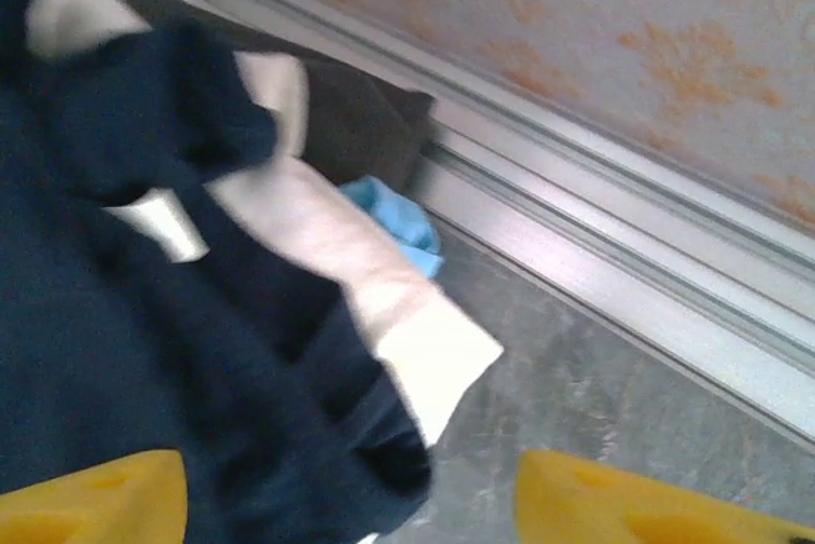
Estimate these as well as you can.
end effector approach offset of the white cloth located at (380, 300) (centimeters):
9
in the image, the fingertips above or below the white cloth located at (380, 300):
below
